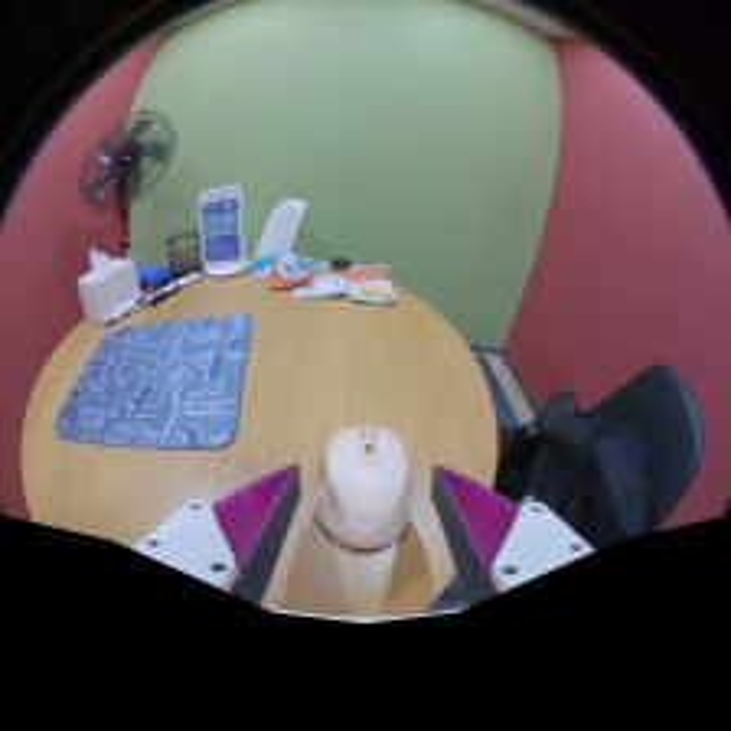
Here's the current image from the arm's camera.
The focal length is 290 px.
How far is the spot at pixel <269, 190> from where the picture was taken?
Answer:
1082 mm.
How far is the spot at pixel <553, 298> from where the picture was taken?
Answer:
1225 mm.
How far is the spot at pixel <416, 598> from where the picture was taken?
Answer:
150 mm.
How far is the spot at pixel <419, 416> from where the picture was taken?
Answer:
300 mm.
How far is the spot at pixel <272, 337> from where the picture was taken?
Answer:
383 mm.
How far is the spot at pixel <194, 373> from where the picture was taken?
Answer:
304 mm.
